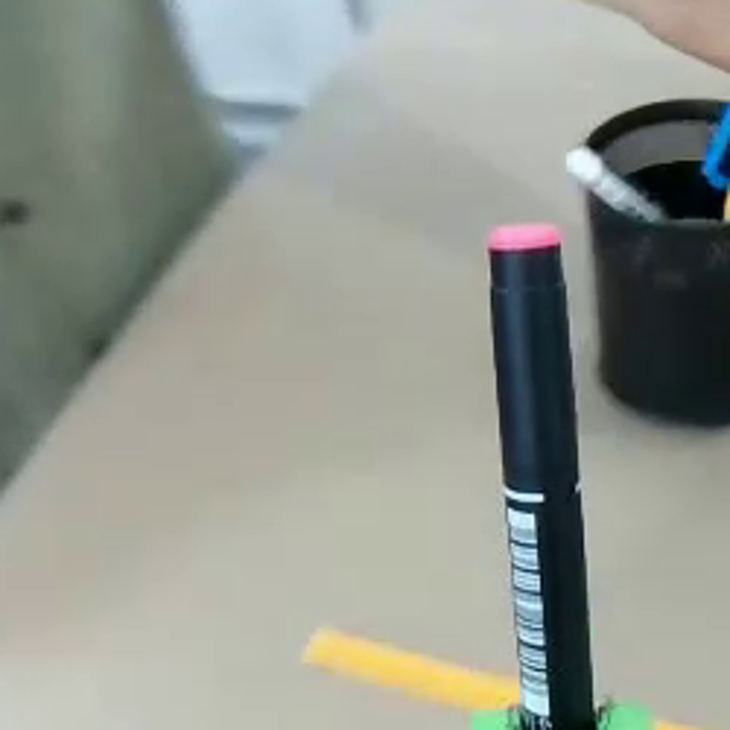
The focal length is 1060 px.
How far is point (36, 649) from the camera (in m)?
0.367
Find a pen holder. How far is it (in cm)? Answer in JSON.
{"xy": [699, 293], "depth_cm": 35.5}
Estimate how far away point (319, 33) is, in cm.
205.8
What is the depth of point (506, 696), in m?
0.334
